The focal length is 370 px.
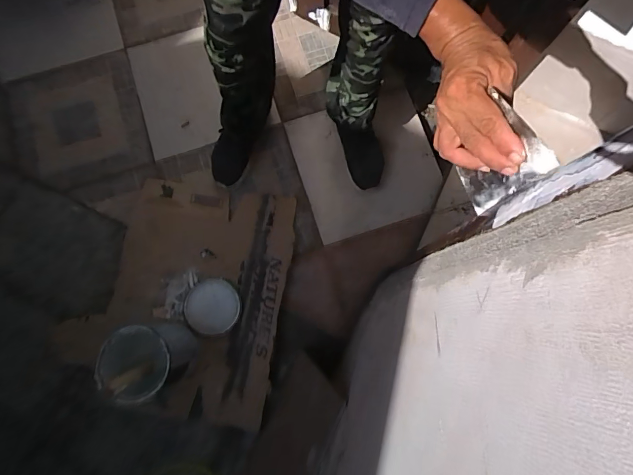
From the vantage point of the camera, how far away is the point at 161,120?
122.7 cm

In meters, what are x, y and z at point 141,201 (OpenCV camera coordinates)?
(-0.527, -0.107, 1.115)

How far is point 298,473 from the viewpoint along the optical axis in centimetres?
65.6

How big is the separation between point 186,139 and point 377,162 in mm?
625

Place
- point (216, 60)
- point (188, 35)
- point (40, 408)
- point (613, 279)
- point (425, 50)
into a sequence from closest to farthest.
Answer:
point (613, 279)
point (216, 60)
point (40, 408)
point (425, 50)
point (188, 35)

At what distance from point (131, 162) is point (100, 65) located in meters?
0.456

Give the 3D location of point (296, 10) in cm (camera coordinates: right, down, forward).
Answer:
(-6.7, -75.7, 123.7)

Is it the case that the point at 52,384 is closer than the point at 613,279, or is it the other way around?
the point at 613,279

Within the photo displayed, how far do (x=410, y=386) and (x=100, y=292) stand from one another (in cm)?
112.4

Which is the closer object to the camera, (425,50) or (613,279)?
(613,279)

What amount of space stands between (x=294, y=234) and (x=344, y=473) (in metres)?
0.714

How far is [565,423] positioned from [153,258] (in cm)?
110.2

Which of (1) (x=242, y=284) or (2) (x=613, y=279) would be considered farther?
(1) (x=242, y=284)

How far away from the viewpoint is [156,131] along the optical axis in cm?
121.9

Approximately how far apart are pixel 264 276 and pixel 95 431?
2.126 ft

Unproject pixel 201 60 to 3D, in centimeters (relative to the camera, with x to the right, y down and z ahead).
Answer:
(-40.5, -62.4, 130.6)

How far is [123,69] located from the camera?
1.316 metres

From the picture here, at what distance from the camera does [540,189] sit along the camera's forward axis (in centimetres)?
31.0

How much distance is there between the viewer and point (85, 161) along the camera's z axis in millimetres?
1191

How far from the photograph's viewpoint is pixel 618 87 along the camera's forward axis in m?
0.982

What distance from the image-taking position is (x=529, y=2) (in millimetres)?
865

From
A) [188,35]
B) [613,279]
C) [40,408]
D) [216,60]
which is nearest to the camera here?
[613,279]

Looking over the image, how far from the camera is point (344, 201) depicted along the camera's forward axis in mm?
1130
